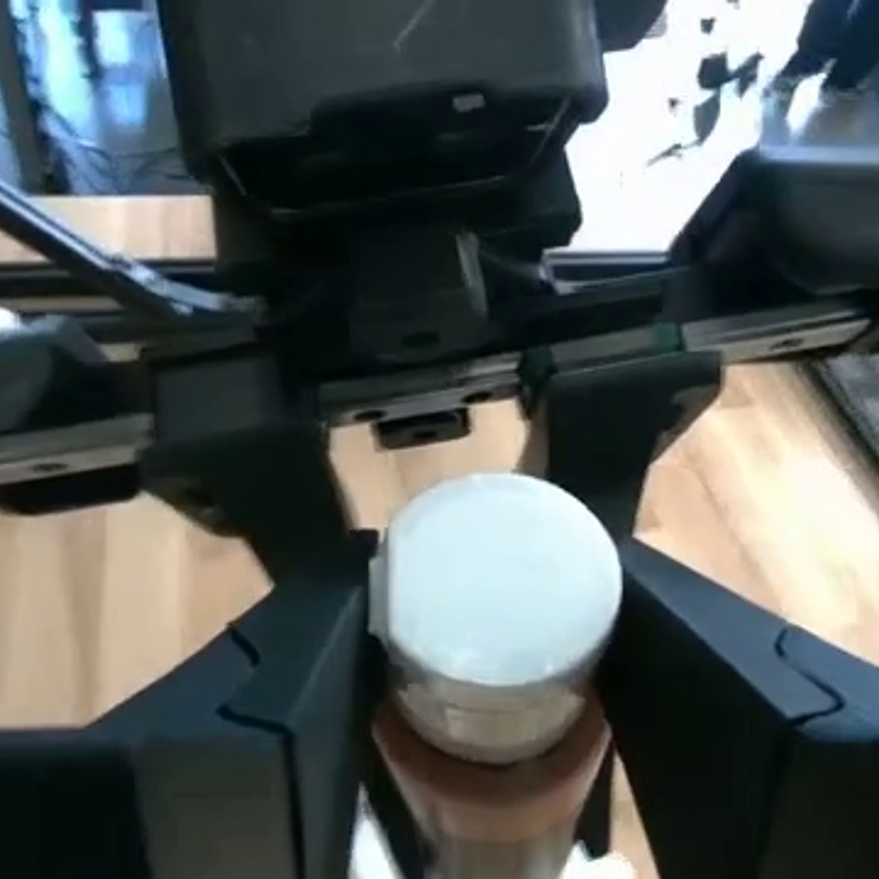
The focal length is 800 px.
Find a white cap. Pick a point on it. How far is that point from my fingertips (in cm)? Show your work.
Where the fingertips would meet: pixel (501, 568), depth: about 10.9 cm
White cap: pixel (494, 565), depth: about 8.8 cm
Forward = object depth - fingertip depth = 8.8 - 10.9 = -2.1 cm
Right of the fingertips: about -0.3 cm
Down from the fingertips: about -0.4 cm
Distance = sqrt(forward^2 + right^2 + down^2) = sqrt((-2.1)^2 + (-0.3)^2 + (-0.4)^2) = 2.2 cm
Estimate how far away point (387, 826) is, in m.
0.124
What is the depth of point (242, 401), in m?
0.127
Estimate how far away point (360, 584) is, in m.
0.087
